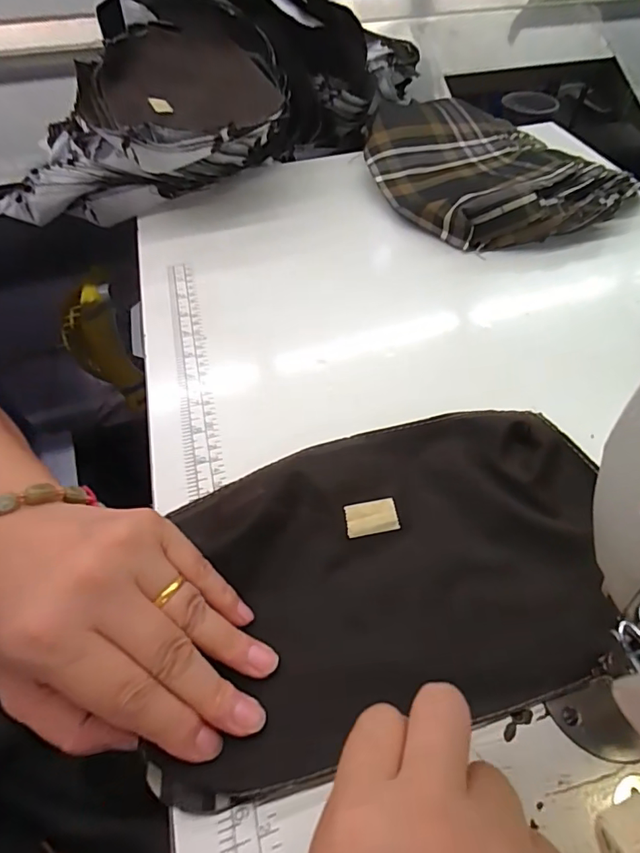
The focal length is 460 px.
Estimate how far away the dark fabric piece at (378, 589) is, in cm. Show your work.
Endpoints: (144, 757), (613, 604)
True span ≈ 26.4 cm
Apparent span = √((613 − 144)² + (757 − 604)²) = 493 px
Depth = focal length × true span / apparent span = 460 × 26.4 / 493 = 24.6 cm
